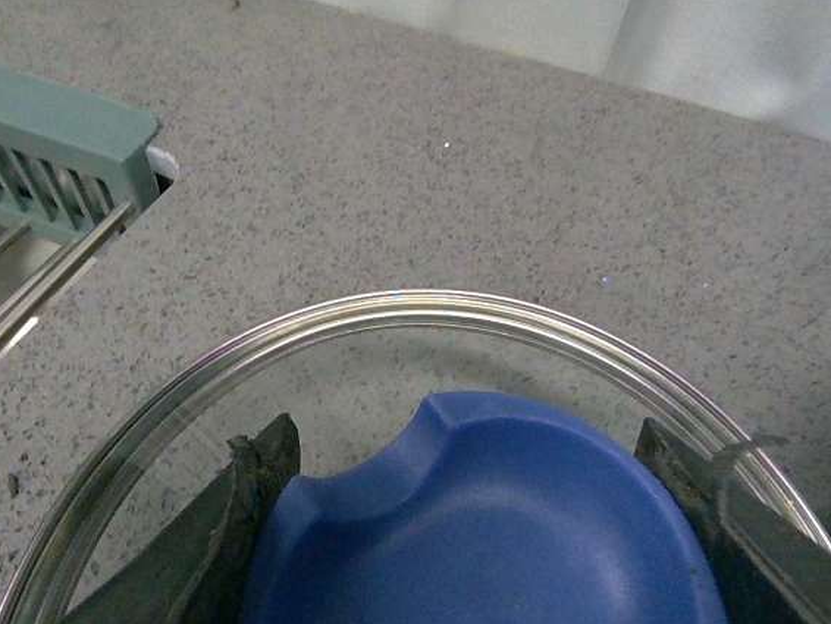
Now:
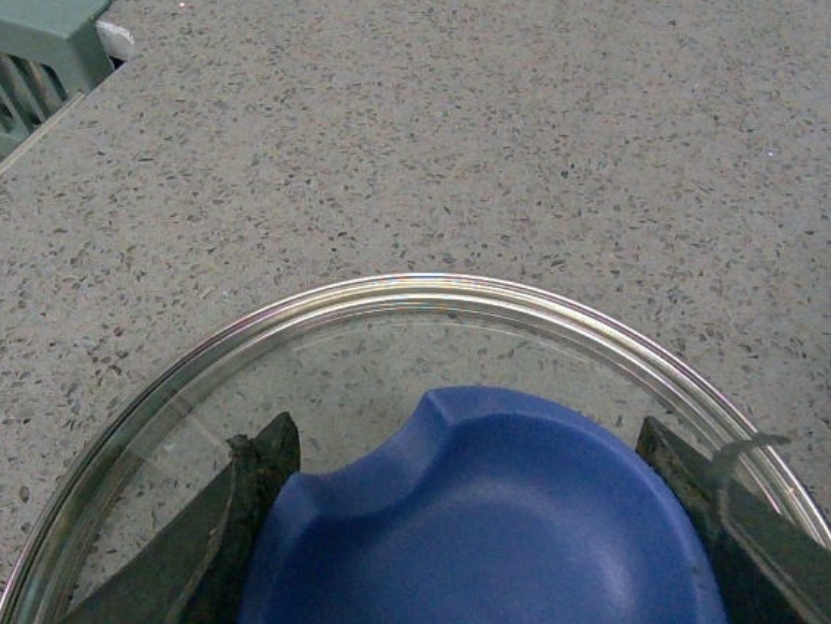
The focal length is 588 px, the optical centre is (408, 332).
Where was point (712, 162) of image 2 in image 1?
[658, 294]
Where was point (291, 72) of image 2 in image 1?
[311, 200]
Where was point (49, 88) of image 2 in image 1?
[99, 196]
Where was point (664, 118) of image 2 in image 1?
[621, 252]
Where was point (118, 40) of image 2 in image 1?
[163, 162]
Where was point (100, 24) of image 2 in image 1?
[149, 149]
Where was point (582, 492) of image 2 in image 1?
moved
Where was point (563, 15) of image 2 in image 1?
[541, 152]
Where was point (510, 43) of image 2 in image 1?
[495, 178]
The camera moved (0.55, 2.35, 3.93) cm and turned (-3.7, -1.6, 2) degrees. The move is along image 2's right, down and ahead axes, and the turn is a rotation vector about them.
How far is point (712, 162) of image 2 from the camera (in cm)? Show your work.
Same point in image 1: (658, 294)
Lens distortion: small
Corrected for the turn = (658, 294) rotated by (3.7, 1.6, -2) degrees = (677, 246)
Shift in y = 246 - 162 = 84 px
Pixels from centre = 246 - 332 = -86 px
Depth = (focal length * move down - pixels from centre * move ahead) / shift = (588 * 2.35 - (-86) * 3.93) / 84 = (1381.8 - (-337.98)) / 84 = 1719.78 / 84 = 20.5 cm
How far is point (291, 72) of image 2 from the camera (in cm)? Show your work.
Same point in image 1: (311, 200)
Lens distortion: small
Corrected for the turn = (311, 200) rotated by (3.7, 1.6, -2) degrees = (321, 163)
Shift in y = 163 - 72 = 91 px
Pixels from centre = 163 - 332 = -169 px
Depth = (focal length * move down - pixels from centre * move ahead) / shift = (588 * 2.35 - (-169) * 3.93) / 91 = (1381.8 - (-664.17)) / 91 = 2045.97 / 91 = 22.5 cm
